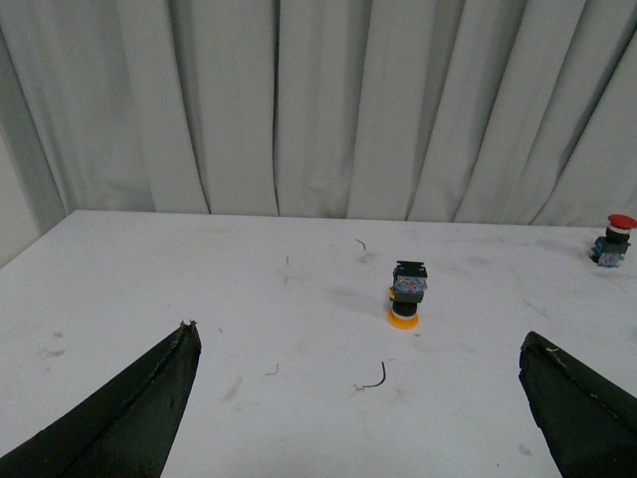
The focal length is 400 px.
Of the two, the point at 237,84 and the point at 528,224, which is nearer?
the point at 237,84

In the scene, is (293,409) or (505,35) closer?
(293,409)

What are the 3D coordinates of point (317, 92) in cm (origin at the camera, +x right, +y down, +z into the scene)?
(-0.3, -21.4, 55.7)

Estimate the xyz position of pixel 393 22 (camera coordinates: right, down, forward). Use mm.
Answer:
(94, -279, 495)

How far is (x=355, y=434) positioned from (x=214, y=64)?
48.3 cm

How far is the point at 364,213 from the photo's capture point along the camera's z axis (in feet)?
2.27

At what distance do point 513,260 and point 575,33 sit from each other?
0.32 m

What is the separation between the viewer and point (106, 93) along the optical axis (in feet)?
1.87

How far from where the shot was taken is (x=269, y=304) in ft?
1.64

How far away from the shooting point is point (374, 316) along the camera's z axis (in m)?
0.49

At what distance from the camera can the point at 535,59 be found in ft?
1.70

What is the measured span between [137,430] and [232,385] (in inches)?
13.31

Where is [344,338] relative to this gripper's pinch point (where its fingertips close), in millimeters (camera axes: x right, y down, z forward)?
(21, 86, 352)

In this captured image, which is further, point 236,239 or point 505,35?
point 236,239

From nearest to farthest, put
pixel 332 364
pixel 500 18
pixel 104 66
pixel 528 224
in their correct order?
1. pixel 332 364
2. pixel 500 18
3. pixel 104 66
4. pixel 528 224

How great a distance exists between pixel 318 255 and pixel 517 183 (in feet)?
1.13

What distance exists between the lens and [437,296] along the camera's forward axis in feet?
1.73

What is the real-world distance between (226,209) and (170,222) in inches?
3.72

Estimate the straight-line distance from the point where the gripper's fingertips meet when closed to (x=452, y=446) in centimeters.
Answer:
30.8

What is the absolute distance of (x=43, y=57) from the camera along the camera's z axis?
537 mm

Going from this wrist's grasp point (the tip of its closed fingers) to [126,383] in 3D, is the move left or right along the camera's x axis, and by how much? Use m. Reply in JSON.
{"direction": "left", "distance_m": 0.045}

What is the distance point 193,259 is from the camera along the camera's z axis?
1.890ft

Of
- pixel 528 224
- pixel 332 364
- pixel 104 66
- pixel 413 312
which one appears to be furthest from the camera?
pixel 528 224

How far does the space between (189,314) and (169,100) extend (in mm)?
302

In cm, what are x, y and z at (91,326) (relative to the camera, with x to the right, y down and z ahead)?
(-26.3, 9.4, 45.4)

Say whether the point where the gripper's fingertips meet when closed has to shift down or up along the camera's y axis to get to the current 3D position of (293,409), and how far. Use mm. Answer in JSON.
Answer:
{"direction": "down", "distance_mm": 133}

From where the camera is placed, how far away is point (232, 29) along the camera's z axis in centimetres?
50.7
